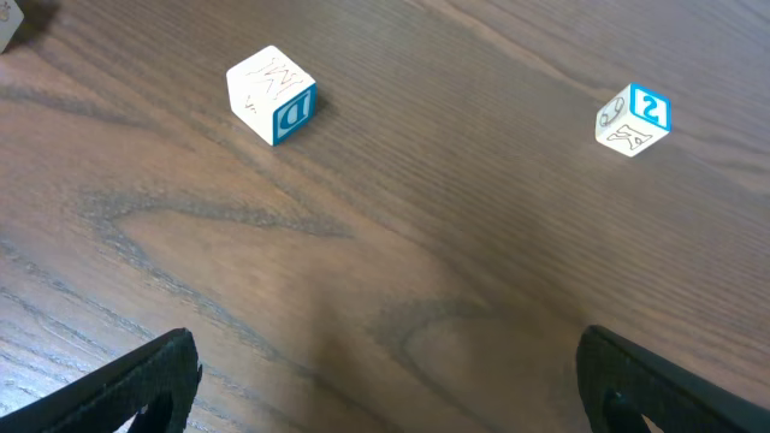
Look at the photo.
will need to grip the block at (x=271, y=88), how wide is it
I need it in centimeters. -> 4.2
